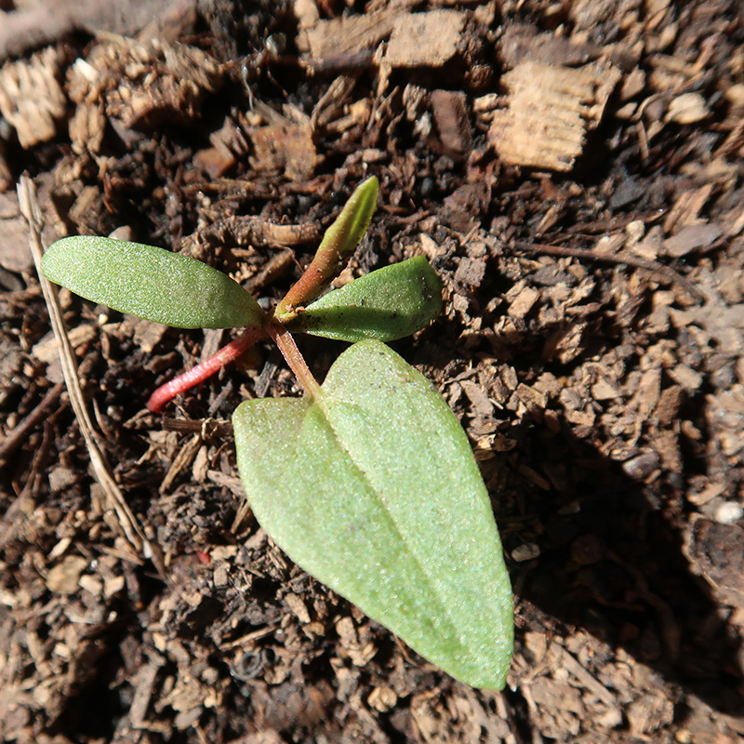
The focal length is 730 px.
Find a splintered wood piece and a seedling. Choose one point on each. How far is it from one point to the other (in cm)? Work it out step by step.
Splintered wood piece: at (137, 86), depth: about 6.7 cm
Seedling: at (339, 438), depth: about 5.5 cm
Difference in the image plane: about 3.7 cm
Depth difference = 6.7 - 5.5 = 1.2 cm
Distance = sqrt(difference in the image plane^2 + depth difference^2) = sqrt(3.7^2 + 1.2^2) = 3.9 cm
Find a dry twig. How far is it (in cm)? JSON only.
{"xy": [73, 377], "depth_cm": 6.7}
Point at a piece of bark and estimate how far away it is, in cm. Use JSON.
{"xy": [550, 112], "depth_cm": 6.7}
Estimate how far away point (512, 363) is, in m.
0.067
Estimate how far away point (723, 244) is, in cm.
7.0
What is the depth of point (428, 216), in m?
0.068
